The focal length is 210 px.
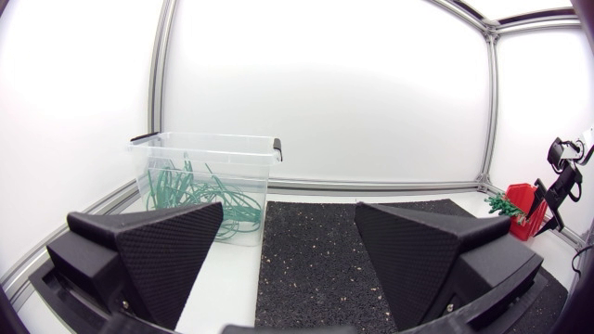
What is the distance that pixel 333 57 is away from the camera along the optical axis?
0.575 meters

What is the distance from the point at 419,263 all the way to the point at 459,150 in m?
0.916

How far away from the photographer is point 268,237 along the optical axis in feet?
1.187

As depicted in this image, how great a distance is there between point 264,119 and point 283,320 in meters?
0.515

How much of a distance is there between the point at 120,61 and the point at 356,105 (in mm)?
679

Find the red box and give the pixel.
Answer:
[520, 200]

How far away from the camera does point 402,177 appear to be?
669mm

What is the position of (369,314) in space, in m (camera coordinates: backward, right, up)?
(-0.192, 0.103, -0.206)

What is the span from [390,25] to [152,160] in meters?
0.759

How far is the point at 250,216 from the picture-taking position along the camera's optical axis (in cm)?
33.3

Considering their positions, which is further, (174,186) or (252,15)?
(252,15)

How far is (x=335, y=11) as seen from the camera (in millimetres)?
541

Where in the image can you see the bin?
(205, 139)

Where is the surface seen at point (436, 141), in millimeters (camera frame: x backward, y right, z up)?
(-646, 555, 36)

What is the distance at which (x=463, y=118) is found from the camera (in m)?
0.632

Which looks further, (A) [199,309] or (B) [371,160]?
(B) [371,160]

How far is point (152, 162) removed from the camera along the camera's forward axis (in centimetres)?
30.1

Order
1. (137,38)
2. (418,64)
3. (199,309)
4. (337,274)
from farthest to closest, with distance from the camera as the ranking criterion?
1. (418,64)
2. (137,38)
3. (337,274)
4. (199,309)

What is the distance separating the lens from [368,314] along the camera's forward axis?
19.2 cm

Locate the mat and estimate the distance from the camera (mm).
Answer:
(316, 246), 345 mm
